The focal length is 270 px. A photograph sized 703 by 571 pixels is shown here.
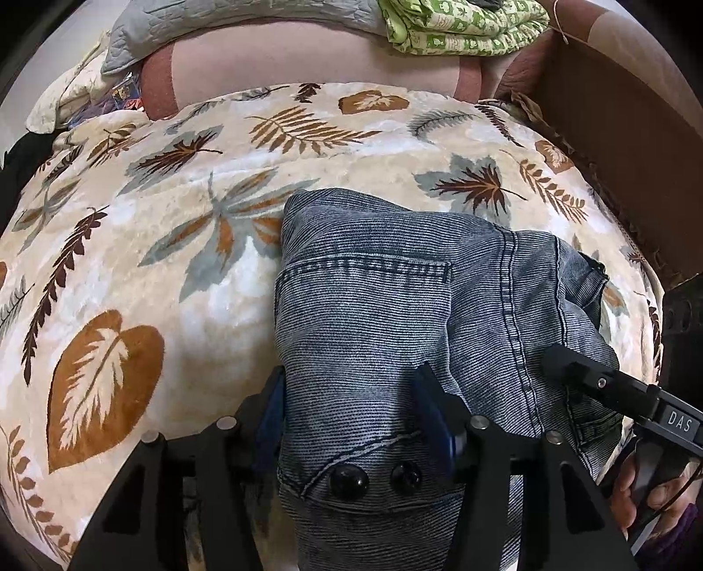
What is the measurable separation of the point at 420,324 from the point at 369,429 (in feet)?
0.18

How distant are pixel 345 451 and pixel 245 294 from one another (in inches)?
4.96

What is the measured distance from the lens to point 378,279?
12.7 cm

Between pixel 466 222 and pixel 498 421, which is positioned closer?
pixel 498 421

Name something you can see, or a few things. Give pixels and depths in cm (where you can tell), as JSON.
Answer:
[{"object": "grey quilt", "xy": [175, 26]}, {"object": "green patterned cloth", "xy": [462, 26]}, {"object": "leaf-patterned blanket", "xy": [175, 197], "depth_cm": 21.5}, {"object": "brown cardboard box", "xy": [615, 131]}]

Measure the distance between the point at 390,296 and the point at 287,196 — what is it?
0.16 meters

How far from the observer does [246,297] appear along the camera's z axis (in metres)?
0.17

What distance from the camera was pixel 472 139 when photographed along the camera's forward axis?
1.084 feet

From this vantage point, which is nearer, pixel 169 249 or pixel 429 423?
pixel 429 423

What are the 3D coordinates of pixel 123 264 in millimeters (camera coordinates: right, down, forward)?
(-199, -33, 173)

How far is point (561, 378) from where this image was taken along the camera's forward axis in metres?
0.10

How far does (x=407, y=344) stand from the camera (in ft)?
0.39

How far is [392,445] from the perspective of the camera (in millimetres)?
94

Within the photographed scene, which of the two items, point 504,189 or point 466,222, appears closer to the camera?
point 466,222

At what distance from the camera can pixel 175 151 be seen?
0.26 metres

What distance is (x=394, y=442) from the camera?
0.10 metres

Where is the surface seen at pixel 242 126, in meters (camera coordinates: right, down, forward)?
(-0.149, -0.243, 0.294)

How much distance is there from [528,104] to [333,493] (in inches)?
30.66
